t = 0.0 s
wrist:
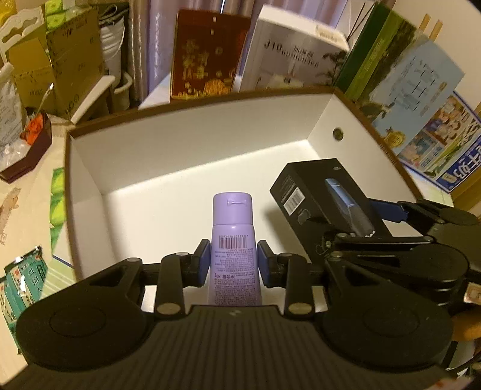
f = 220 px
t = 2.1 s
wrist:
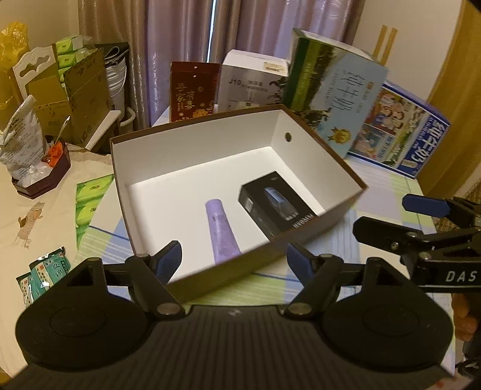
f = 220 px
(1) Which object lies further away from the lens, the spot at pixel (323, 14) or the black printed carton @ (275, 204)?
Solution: spot at pixel (323, 14)
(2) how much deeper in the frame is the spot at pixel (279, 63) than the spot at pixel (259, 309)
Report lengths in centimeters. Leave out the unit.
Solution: 36.4
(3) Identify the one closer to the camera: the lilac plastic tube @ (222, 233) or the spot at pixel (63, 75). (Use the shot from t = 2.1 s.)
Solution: lilac plastic tube @ (222, 233)
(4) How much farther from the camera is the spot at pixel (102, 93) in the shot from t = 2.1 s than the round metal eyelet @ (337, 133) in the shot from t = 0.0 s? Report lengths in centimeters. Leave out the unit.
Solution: 68.3
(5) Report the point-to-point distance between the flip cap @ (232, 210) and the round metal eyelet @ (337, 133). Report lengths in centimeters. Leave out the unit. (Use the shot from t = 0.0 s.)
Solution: 24.6
